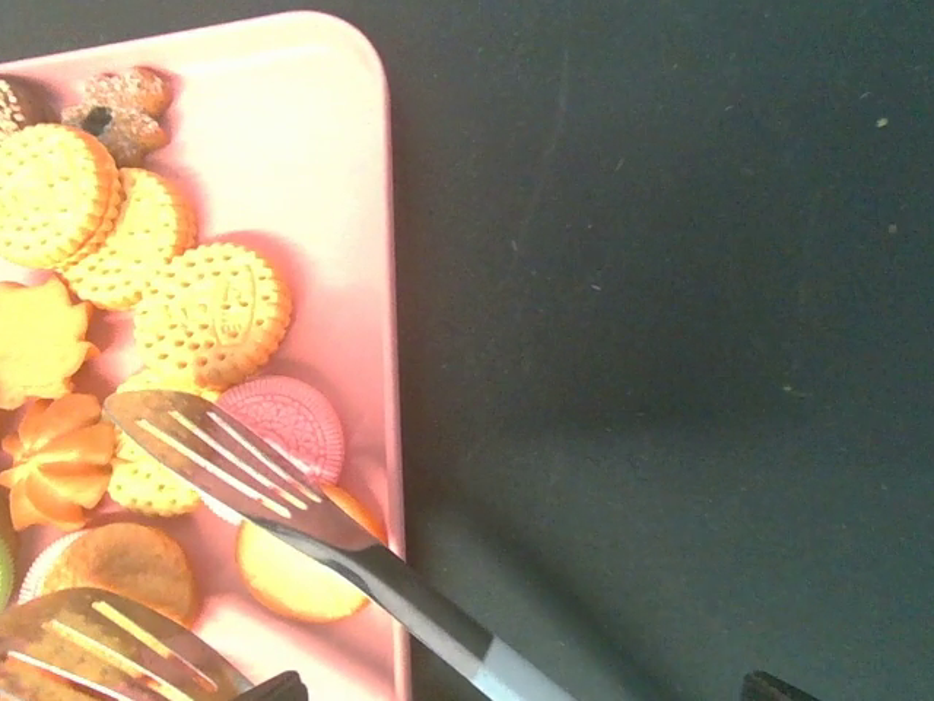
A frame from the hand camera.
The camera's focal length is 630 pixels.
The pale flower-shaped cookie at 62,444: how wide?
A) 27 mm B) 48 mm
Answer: A)
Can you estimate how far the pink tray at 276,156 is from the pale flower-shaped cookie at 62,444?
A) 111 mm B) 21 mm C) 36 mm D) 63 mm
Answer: A)
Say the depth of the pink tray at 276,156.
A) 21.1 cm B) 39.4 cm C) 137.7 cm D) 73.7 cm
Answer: A)
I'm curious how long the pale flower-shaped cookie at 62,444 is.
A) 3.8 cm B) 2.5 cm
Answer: A)
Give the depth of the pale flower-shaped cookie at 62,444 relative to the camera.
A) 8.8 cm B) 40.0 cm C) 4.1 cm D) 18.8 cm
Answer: D)
